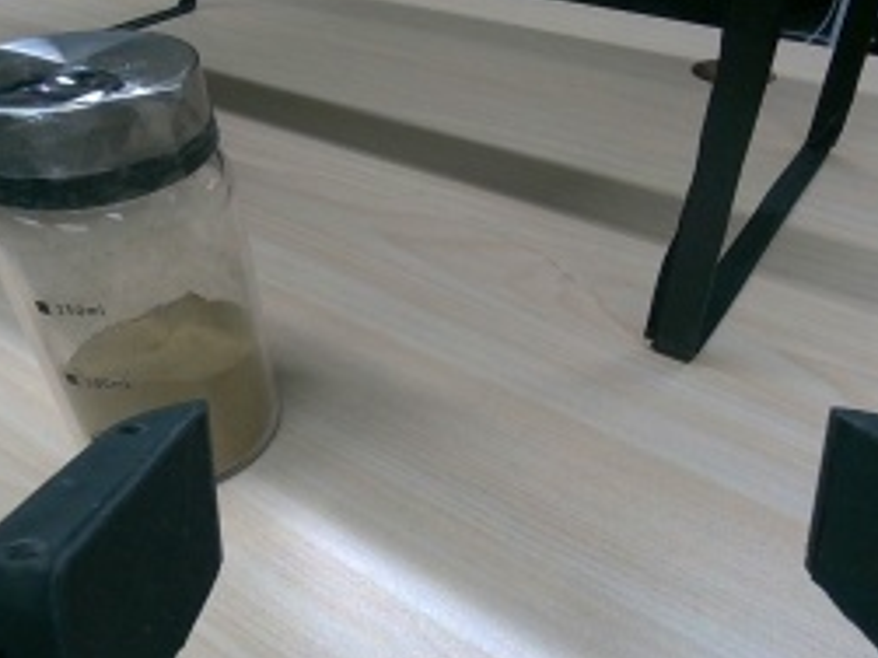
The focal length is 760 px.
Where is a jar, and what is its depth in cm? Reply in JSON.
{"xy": [75, 110], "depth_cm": 14.3}
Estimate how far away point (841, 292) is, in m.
0.272
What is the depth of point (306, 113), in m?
0.417
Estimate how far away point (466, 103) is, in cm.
42.2
